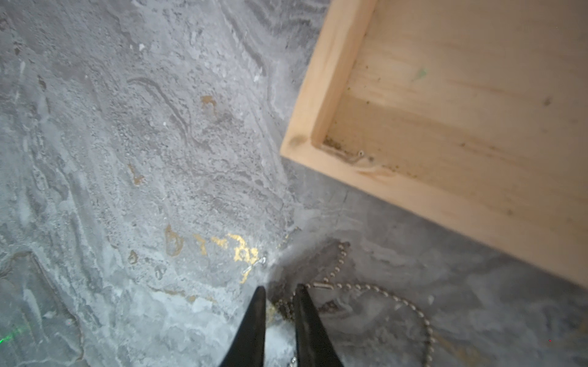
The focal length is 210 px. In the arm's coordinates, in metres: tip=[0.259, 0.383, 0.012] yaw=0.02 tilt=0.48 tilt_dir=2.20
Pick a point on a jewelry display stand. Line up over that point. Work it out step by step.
Jewelry display stand: pixel (318, 95)
Where the gripper would land: (285, 293)
Error right in the image ≈ 0.018 m
Error up in the image ≈ 0.075 m
Image right, in the arm's axes = (cos(yaw), sin(yaw)) = (cos(0.02), sin(0.02)) = (1.000, 0.020)
Image up, in the arm's axes = (-sin(yaw), cos(yaw)) = (-0.020, 1.000)
Move = error right × image right + error up × image up = 0.018 × (1.000, 0.020) + 0.075 × (-0.020, 1.000) = (0.016, 0.075) m
New position = tip + move = (0.259, 0.383) + (0.016, 0.075) = (0.275, 0.458) m
Length of the move = √(0.016² + 0.075²) = 0.077 m
Lined up before the move (within 0.02 m)? 0.077 ≥ 0.02, so no
